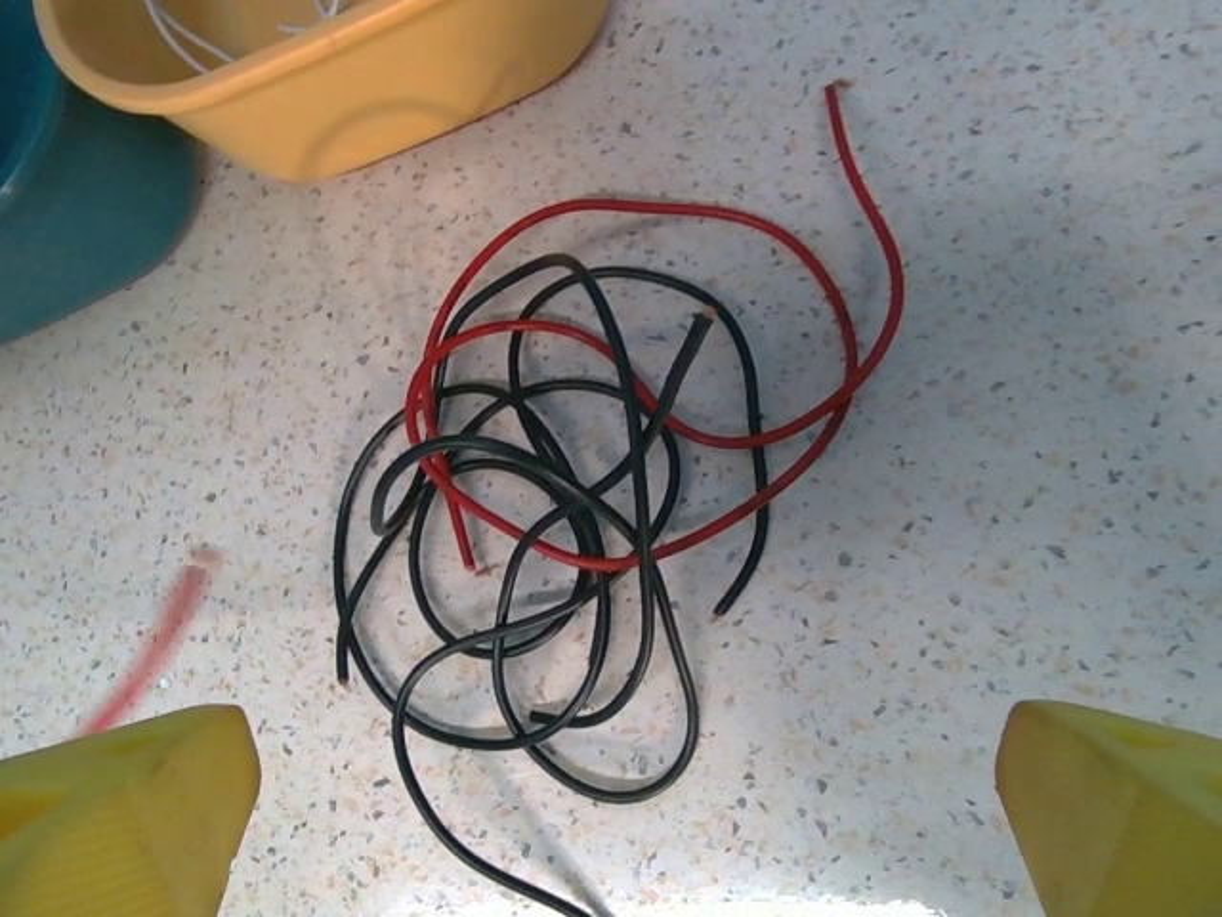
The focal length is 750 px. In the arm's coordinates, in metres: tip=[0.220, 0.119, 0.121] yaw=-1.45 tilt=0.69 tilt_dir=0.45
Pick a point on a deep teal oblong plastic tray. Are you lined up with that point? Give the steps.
Deep teal oblong plastic tray: at (100, 182)
Spot straight below the gripper: (731, 670)
Gap right in the image ≈ -0.179 m
Gap up in the image ≈ 0.145 m
Image right, in the arm's axes = (cos(yaw), sin(yaw)) = (cos(-1.45), sin(-1.45)) = (0.121, -0.993)
Image up, in the arm's axes = (-sin(yaw), cos(yaw)) = (0.993, 0.121)
Move = gap right * image right + gap up * image up = -0.179 * (0.121, -0.993) + 0.145 * (0.993, 0.121) = (0.122, 0.195) m
New position = tip + move = (0.220, 0.119) + (0.122, 0.195) = (0.342, 0.314) m
Distance to move = sqrt(0.122^2 + 0.195^2) = 0.230 m
Lined up (within 0.02 m)? 0.230 >= 0.02, so no
